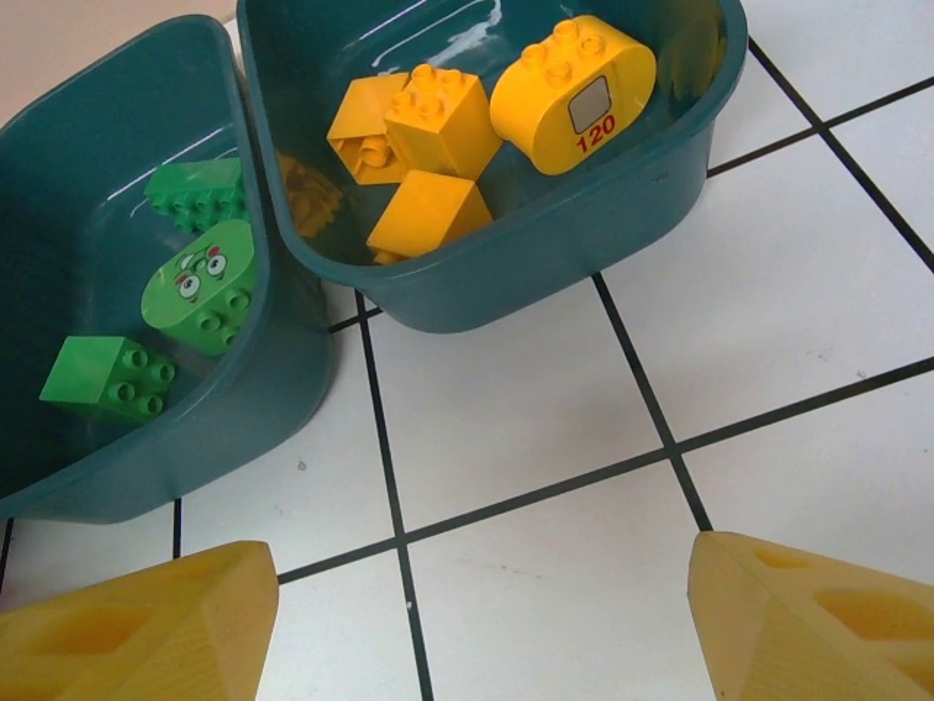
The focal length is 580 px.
Operator: Suppose the image is a map with north at the bottom. Is the square yellow brick at (440, 127) north of the green brick at (105, 378)?
Robot: no
Operator: If this photo were mirrored left-to-right, would the green brick at (105, 378) appear on the right or left of the square yellow brick at (440, 127)?
Robot: right
Operator: If the green brick at (105, 378) were shoved straight away from the square yellow brick at (440, 127), which way would it slide in the camera's view, left or right?
Robot: left
